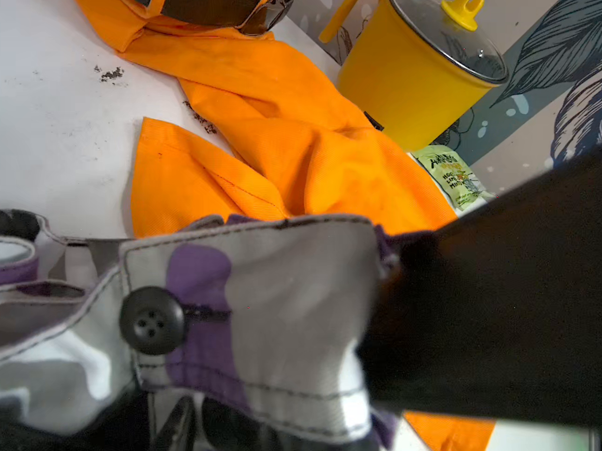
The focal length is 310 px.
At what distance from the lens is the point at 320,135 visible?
268 millimetres

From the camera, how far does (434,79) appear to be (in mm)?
365

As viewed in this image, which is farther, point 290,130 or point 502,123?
point 502,123

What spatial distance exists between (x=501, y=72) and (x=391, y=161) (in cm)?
17.9

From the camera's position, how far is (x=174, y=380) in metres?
0.077

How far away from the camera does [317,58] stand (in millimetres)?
493

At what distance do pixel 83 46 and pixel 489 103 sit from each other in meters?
0.525

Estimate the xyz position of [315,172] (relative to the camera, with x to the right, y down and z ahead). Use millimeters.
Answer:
(10, -41, 266)

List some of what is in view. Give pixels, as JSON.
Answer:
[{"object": "dark four-hole button", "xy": [152, 320]}]

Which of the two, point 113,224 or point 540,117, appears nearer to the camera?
point 113,224

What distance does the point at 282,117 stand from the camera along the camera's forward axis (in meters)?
0.307

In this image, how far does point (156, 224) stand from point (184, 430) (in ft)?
0.571

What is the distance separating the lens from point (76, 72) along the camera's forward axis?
26.9 centimetres

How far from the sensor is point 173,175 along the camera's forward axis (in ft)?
0.826

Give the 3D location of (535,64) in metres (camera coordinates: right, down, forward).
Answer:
(0.287, -0.188, 0.450)

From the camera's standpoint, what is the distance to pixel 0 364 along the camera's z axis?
70 millimetres

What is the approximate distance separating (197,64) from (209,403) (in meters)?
0.311

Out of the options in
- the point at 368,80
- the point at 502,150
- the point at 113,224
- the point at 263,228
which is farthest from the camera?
the point at 502,150
